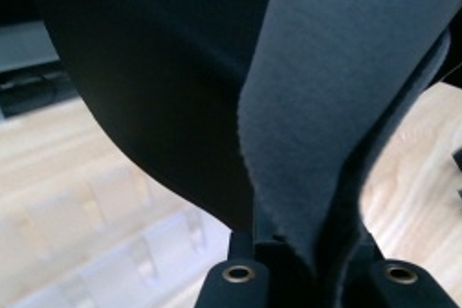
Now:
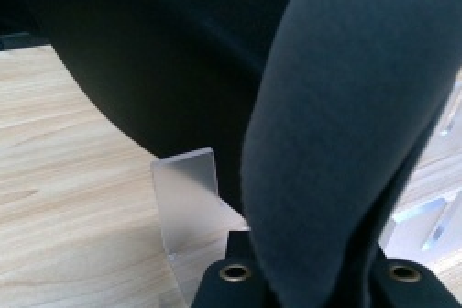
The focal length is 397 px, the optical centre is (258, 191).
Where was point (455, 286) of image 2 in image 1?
hidden
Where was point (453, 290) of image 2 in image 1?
hidden
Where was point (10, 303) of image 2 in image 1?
out of view
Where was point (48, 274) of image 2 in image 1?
out of view
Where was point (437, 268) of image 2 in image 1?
hidden
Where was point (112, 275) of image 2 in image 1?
out of view
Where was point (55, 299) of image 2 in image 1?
out of view
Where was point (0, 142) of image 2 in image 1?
out of view
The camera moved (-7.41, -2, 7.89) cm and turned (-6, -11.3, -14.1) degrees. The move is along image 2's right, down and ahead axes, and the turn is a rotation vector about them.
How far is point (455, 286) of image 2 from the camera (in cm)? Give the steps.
Same point in image 1: hidden, so can't triangulate
Depth ~ 21.2 cm
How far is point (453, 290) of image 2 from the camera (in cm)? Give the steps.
Same point in image 1: hidden, so can't triangulate
Depth ~ 21.0 cm
